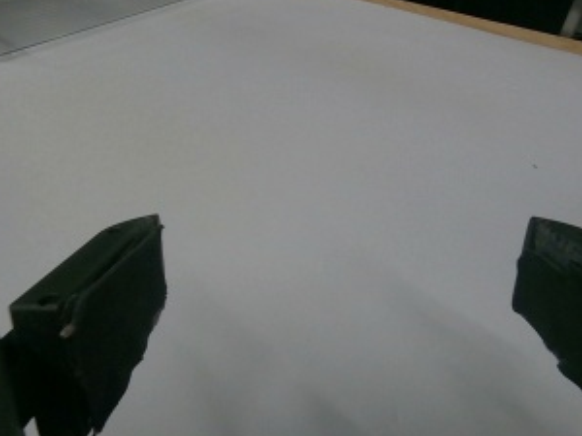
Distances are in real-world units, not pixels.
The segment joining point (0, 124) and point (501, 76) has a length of 35.0 centimeters.
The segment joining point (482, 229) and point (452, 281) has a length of 3.7 centimeters.
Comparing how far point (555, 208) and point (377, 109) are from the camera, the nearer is point (555, 208).
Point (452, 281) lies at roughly 17.5 centimeters from the camera.
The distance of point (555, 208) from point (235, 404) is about 17.7 centimeters.
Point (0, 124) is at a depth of 26.9 centimeters.
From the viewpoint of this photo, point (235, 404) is 14.0 centimeters away.
